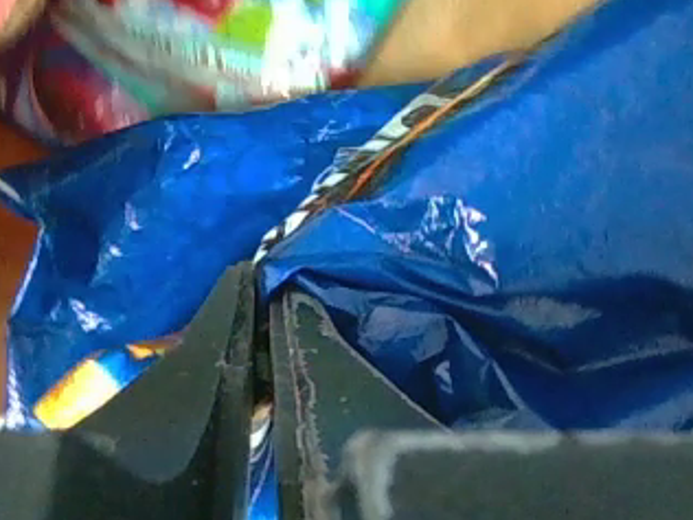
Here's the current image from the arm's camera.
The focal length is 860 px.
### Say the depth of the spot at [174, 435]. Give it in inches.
About 3.1 inches

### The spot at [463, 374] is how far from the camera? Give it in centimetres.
About 13.4 centimetres

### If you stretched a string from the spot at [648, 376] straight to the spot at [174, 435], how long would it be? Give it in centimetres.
About 8.8 centimetres

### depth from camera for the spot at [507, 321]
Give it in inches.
About 5.3 inches

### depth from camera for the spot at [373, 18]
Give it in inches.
About 11.2 inches

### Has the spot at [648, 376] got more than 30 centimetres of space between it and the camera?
No

